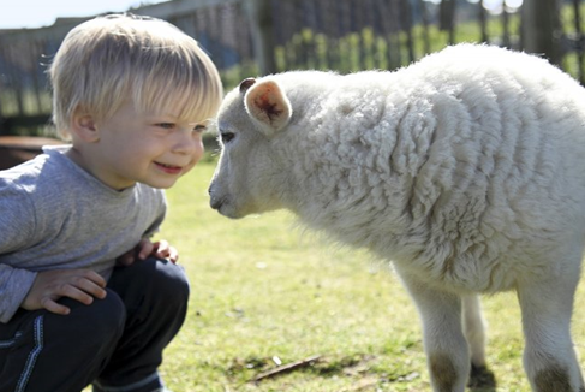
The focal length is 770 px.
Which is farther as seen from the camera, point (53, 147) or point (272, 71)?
point (272, 71)

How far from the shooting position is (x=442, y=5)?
661 cm

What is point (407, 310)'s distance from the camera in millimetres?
3483

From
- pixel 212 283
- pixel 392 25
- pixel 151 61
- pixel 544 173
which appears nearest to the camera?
pixel 544 173

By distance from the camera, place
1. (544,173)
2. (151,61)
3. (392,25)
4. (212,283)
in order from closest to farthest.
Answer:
(544,173)
(151,61)
(212,283)
(392,25)

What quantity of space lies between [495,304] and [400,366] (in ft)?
2.69

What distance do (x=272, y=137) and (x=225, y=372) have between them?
3.49 feet

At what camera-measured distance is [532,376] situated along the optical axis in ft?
7.13

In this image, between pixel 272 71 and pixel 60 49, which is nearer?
pixel 60 49

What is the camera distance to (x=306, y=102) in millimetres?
2355

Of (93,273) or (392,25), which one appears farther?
(392,25)

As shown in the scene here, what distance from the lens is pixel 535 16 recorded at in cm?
577

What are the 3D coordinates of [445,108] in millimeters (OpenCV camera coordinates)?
(427, -244, 2148)

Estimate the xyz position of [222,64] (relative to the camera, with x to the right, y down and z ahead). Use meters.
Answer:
(-0.90, -1.70, 9.87)

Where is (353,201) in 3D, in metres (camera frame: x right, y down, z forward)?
(0.18, 0.02, 2.20)

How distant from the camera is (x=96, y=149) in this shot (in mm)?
2480

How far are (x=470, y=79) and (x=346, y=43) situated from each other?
5724mm

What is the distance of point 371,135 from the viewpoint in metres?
2.16

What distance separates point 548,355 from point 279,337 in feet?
4.51

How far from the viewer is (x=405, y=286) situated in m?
2.44

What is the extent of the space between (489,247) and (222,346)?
146 centimetres

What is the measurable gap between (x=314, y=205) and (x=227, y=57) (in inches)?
303

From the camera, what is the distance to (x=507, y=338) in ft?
10.2
